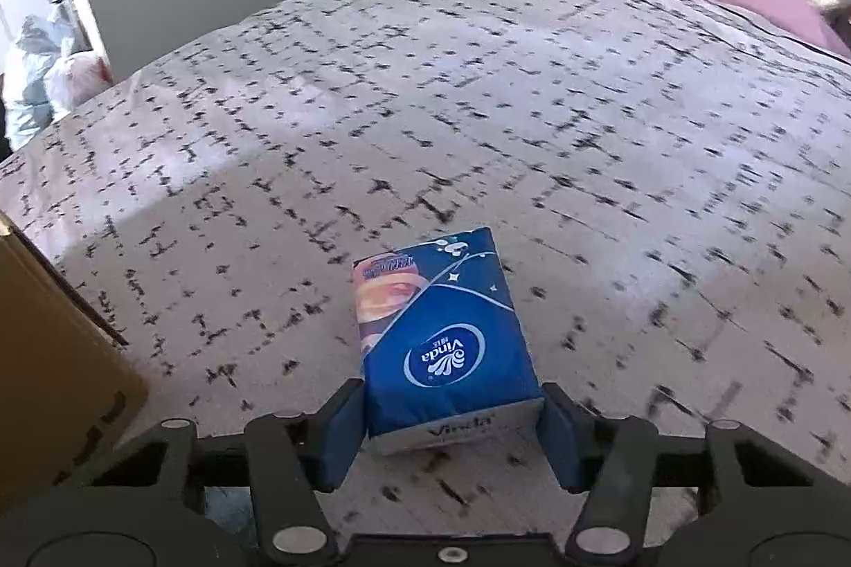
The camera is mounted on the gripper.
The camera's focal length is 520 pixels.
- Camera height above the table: 155 mm.
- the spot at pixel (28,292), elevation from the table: 72 mm.
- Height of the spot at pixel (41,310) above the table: 65 mm.
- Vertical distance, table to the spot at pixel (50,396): 40 mm.
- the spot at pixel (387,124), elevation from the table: 0 mm.
